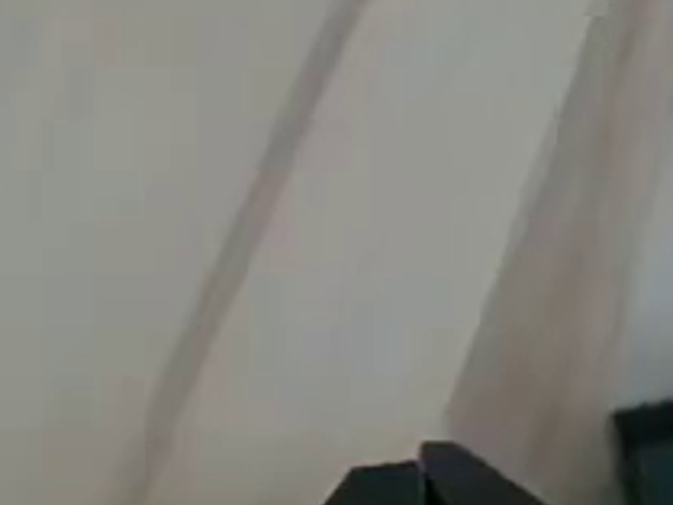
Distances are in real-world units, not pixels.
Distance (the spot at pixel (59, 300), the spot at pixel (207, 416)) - 30 mm.
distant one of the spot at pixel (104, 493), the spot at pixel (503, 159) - The spot at pixel (503, 159).
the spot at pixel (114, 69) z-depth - 175 mm.
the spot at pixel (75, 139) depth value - 171 mm.
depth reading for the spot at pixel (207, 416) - 167 mm.
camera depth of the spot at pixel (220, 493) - 165 mm.
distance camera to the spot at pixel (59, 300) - 165 mm.
